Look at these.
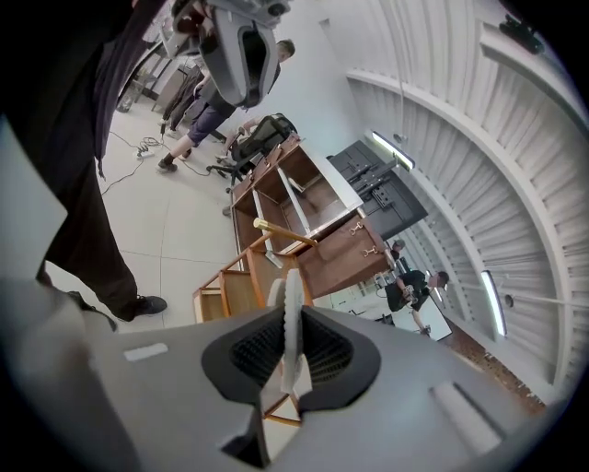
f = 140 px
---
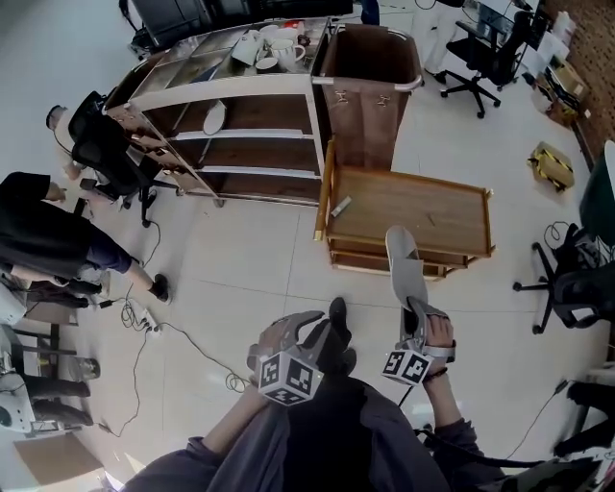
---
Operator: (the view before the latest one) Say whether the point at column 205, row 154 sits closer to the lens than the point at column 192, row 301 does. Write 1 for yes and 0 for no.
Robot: 0
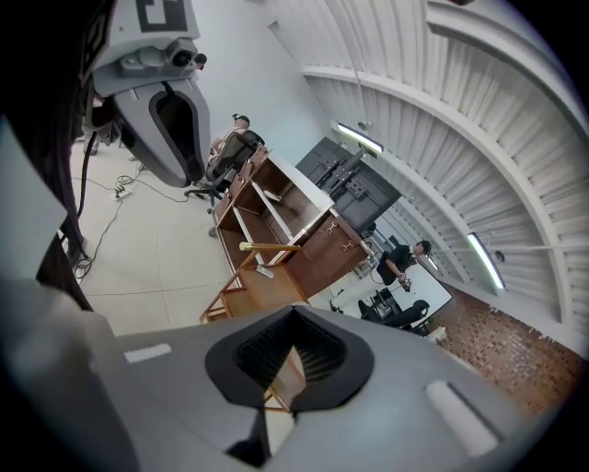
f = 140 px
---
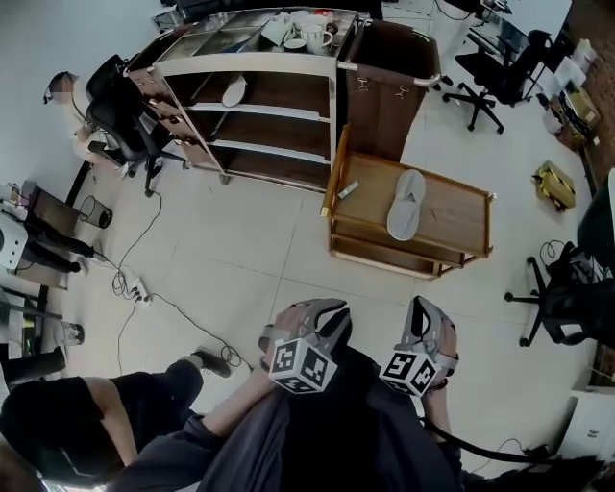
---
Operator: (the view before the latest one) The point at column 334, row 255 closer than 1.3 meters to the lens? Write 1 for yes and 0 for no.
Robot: 1
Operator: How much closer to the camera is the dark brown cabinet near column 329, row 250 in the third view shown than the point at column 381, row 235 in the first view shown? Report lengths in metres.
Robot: 0.46 meters
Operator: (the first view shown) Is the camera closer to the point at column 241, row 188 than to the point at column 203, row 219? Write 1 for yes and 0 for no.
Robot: 0
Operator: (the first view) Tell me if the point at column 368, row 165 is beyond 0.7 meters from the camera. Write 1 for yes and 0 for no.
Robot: 1
